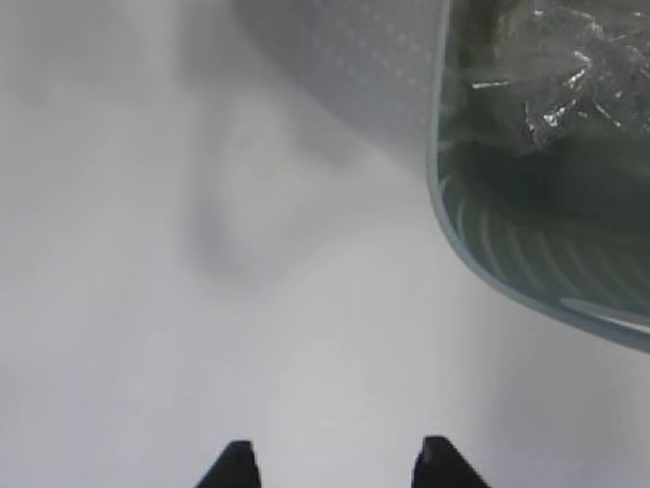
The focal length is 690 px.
- fingertip distance (the crumpled plastic sheet seen at column 618, row 64): 0.15 meters
